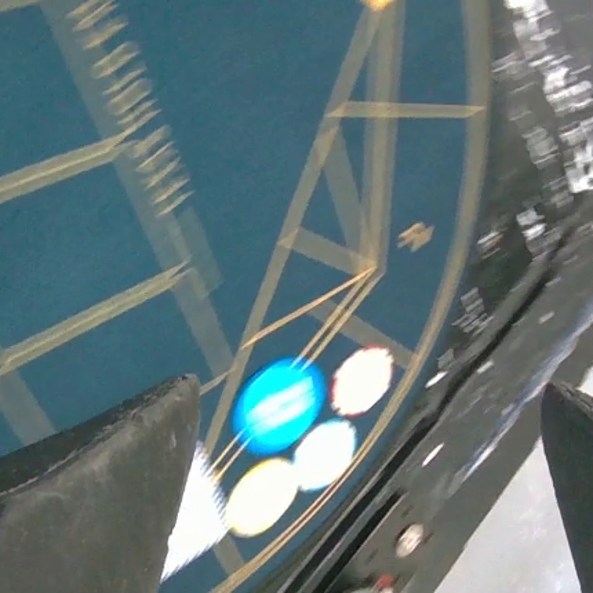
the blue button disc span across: 6.1 centimeters.
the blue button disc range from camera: 33.5 centimeters.
